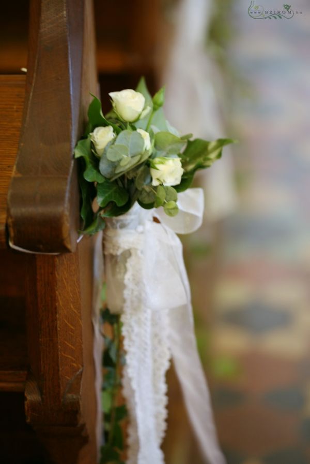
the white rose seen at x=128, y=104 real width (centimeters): 4.6
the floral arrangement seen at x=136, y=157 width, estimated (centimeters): 17.6
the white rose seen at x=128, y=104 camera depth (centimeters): 92.4
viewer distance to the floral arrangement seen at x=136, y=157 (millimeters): 904
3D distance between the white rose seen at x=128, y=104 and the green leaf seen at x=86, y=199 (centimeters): 13.1
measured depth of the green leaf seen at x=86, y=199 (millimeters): 909
